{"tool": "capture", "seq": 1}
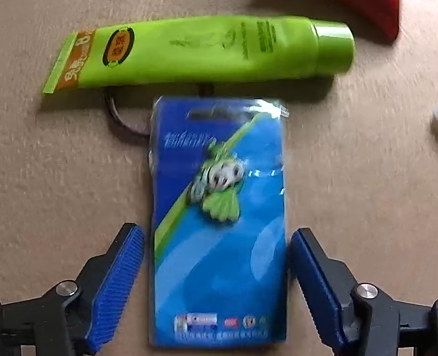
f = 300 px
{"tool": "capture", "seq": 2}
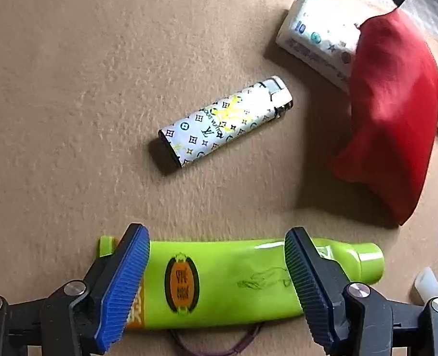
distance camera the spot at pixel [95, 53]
Maybe 0.171 meters.

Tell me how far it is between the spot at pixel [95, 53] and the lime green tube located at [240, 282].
It comes to 0.164 meters.

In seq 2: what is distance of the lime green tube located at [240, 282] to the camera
Roughly 0.143 meters.

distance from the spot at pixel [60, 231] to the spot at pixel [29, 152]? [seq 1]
It's about 0.054 meters.

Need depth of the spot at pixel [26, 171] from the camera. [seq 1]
Approximately 0.159 meters.

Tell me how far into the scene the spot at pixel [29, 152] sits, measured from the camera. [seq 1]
Close to 0.160 meters.

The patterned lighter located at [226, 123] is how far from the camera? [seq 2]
Somewhere near 0.178 meters.

